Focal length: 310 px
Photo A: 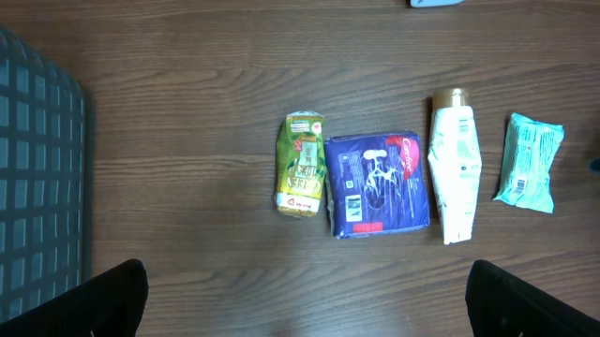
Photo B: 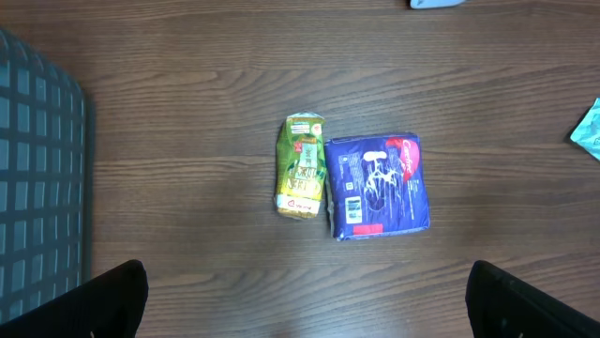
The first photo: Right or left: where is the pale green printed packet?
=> right
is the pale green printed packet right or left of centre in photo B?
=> right
